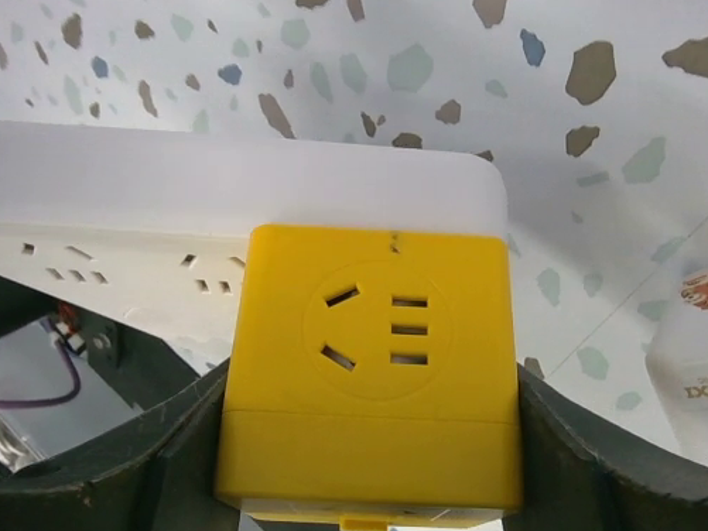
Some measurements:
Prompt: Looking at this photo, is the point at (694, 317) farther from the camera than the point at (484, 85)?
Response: No

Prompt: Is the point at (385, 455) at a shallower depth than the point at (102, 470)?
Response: No

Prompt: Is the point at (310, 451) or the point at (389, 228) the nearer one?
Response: The point at (310, 451)

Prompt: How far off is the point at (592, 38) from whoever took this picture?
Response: 16.7cm

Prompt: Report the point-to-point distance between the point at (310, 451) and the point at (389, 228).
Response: 5.2cm

